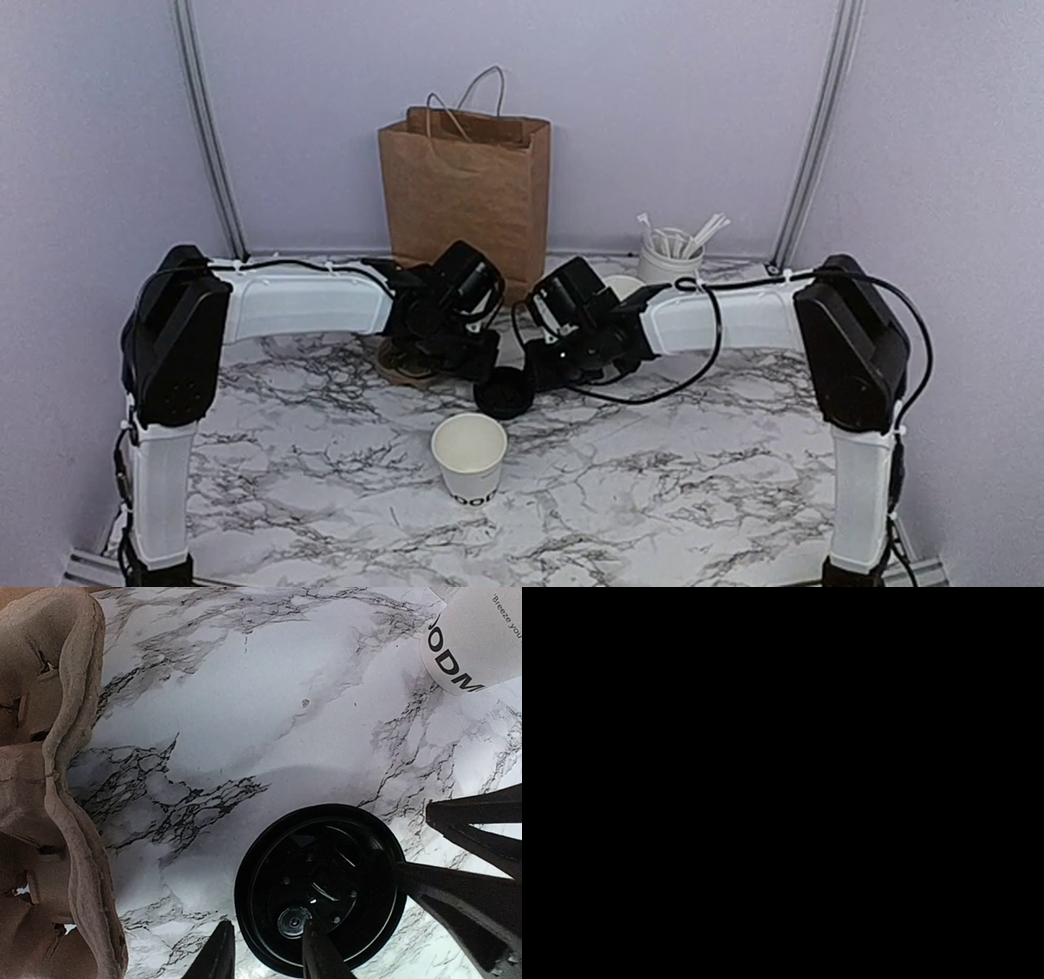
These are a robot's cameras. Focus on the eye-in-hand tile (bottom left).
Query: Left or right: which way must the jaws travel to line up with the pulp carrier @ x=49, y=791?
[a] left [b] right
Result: a
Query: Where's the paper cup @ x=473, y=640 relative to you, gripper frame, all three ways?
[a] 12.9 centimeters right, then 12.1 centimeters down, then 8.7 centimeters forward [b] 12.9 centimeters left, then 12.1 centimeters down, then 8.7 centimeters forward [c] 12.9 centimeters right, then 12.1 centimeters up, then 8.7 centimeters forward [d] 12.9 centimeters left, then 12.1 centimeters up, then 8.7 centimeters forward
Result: c
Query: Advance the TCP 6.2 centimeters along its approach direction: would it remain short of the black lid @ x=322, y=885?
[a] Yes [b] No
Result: b
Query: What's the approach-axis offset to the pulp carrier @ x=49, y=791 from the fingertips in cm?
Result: 1.4 centimeters.
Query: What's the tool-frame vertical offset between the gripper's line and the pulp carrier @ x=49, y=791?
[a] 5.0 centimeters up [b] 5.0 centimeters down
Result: a
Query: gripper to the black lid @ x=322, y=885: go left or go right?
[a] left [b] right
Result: b
